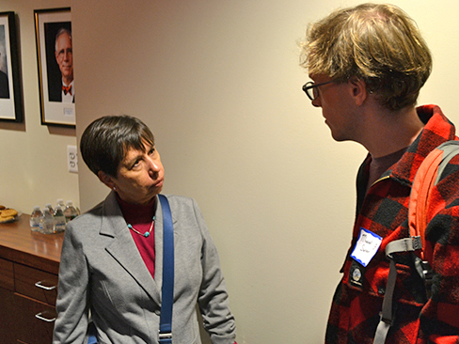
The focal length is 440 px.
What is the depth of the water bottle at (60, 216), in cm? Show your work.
Edge pixels: (58, 199), (60, 232)
True size: about 20.9 cm
Size in pixels = sqrt((60 - 58)^2 + (232 - 199)^2) = 33 px
Distance = focal length * true size / size in pixels = 440 * 20.9 / 33 = 278.7 cm
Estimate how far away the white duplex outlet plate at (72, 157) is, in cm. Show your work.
Edge pixels: (71, 145), (73, 173)
True size: about 19.1 cm
Size in pixels = sqrt((73 - 71)^2 + (173 - 145)^2) = 28 px
Distance = focal length * true size / size in pixels = 440 * 19.1 / 28 = 300.1 cm
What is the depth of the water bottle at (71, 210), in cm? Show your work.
Edge pixels: (67, 200), (67, 222)
True size: about 14.1 cm
Size in pixels = 222 - 200 = 22 px
Distance = focal length * true size / size in pixels = 440 * 14.1 / 22 = 282.0 cm
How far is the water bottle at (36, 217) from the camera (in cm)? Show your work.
Edge pixels: (38, 206), (33, 231)
True size: about 16.6 cm
Size in pixels = sqrt((38 - 33)^2 + (231 - 206)^2) = 25 px
Distance = focal length * true size / size in pixels = 440 * 16.6 / 25 = 292.2 cm
